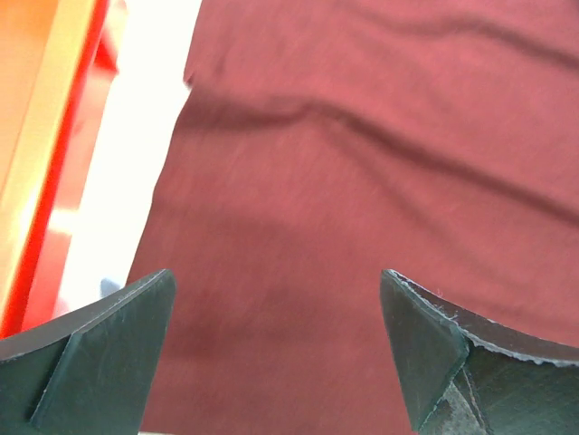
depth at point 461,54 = 27 cm
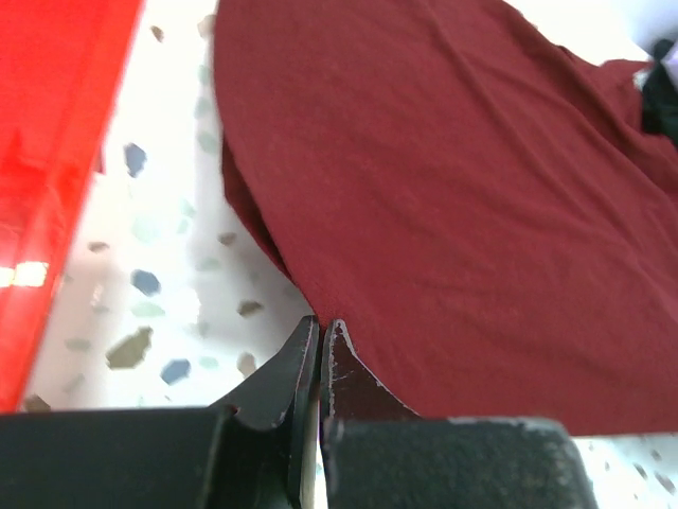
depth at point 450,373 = 29 cm
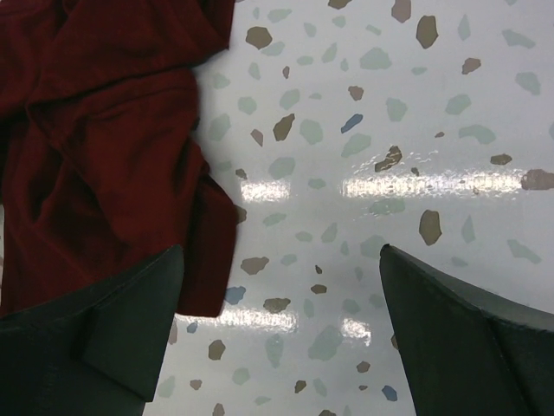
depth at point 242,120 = 24 cm
